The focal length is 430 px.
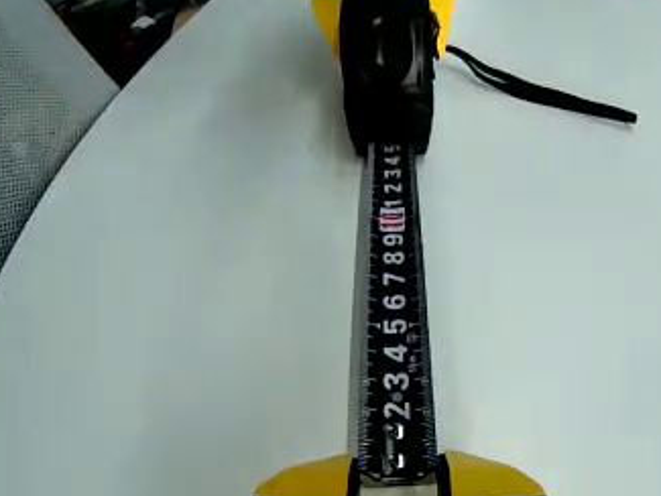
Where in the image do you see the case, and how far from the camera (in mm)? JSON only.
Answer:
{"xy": [389, 68], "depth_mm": 192}

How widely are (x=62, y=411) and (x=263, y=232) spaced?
128 mm

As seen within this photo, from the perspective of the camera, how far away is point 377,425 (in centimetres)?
12.3

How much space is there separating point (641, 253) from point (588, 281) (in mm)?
35

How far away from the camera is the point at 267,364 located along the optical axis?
15.6 centimetres

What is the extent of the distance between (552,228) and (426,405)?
10.2 cm

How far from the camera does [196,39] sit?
0.40 m

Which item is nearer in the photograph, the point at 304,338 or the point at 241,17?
the point at 304,338

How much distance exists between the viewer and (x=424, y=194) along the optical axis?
0.20 meters

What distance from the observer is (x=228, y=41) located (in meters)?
0.38

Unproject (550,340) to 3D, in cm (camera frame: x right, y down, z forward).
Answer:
(8.0, 3.5, 14.1)

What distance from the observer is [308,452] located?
13.3 centimetres

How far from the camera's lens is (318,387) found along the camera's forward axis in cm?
14.7

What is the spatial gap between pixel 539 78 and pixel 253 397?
0.873 feet

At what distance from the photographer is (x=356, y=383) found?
0.15 meters

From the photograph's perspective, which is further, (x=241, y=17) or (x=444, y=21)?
(x=241, y=17)

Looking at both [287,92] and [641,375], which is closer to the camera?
[641,375]

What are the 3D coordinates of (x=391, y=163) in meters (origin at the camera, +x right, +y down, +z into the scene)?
(0.028, -0.040, 0.198)

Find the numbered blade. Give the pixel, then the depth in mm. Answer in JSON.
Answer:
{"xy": [391, 322], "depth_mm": 147}
